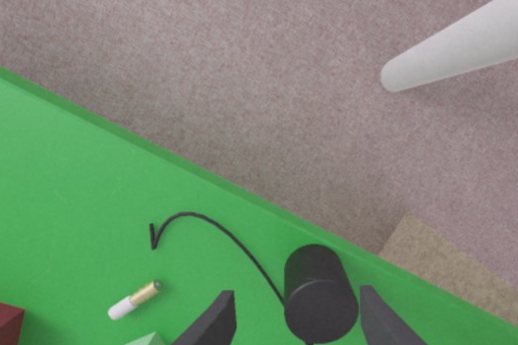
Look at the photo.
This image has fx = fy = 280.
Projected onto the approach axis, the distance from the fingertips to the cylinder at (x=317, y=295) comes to 1.3 cm.
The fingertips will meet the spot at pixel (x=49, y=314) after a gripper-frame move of 19.9 cm to the left, 3.9 cm down and 5.7 cm forward.
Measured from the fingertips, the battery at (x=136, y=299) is 13.5 cm away.
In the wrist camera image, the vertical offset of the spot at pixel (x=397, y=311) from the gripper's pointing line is 4.8 cm down.
